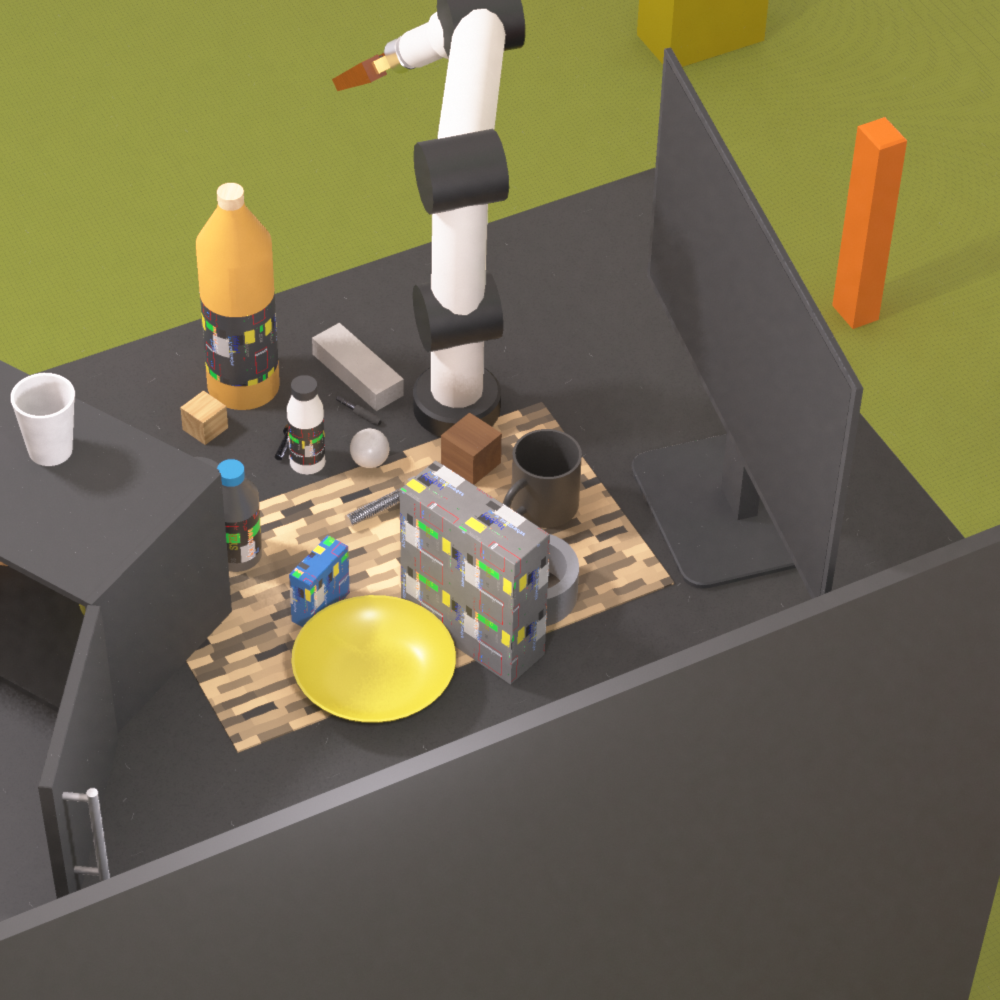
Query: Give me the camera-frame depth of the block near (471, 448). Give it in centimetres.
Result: 334
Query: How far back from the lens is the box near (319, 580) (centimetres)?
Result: 316
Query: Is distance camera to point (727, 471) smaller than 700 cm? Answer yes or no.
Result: Yes
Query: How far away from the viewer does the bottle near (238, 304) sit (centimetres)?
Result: 332
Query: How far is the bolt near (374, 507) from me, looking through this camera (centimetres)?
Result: 332
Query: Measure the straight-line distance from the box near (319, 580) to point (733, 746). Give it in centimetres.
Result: 50
